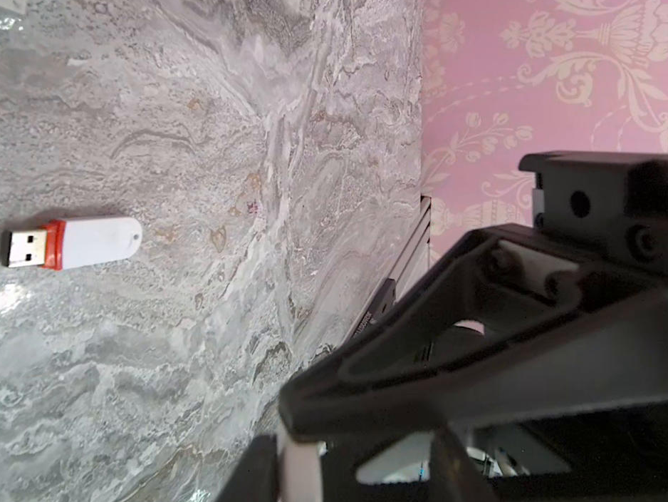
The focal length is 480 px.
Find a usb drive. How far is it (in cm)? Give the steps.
Position in the image: (78, 242)
Edge pixels: (8, 249), (140, 237)
Apparent size = √((140 - 8)² + (249 - 237)²) = 133 px
True size ≈ 5.1 cm
Distance = focal length × true size / apparent size = 480 × 5.1 / 133 = 18.4 cm
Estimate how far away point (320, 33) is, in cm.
37.0
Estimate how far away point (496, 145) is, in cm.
72.6
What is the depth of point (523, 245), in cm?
13.5
